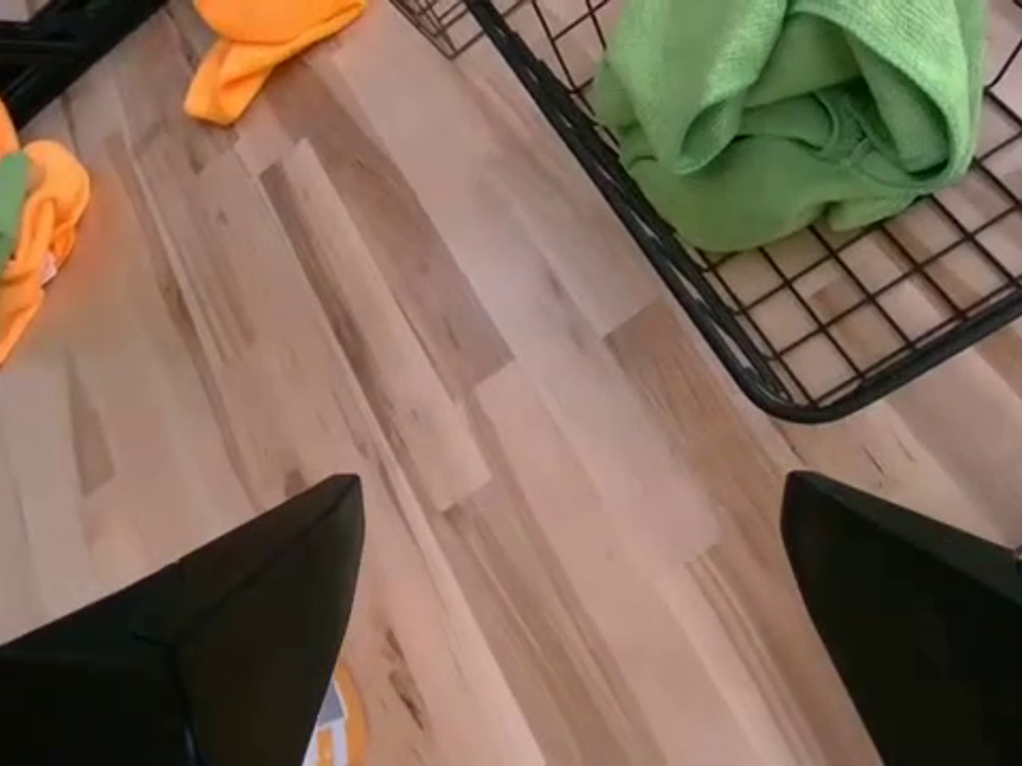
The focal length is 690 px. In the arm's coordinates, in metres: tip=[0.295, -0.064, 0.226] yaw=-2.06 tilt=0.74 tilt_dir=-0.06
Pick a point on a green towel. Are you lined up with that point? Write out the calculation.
Green towel: pixel (790, 107)
Where the gripper would land if it went straight down: (720, 567)
Error right in the image ≈ 0.051 m
Error up in the image ≈ 0.181 m
Image right, in the arm's axes = (cos(yaw), sin(yaw)) = (cos(-2.06), sin(-2.06)) = (-0.470, -0.883)
Image up, in the arm's axes = (-sin(yaw), cos(yaw)) = (0.883, -0.470)
Move = error right × image right + error up × image up = 0.051 × (-0.470, -0.883) + 0.181 × (0.883, -0.470) = (0.136, -0.130) m
Goal = tip + move = (0.295, -0.064) + (0.136, -0.130) = (0.431, -0.194) m
Distance to move = √(0.136² + (-0.130)²) = 0.188 m
Lined up (within 0.02 m)? 0.188 ≥ 0.02, so no
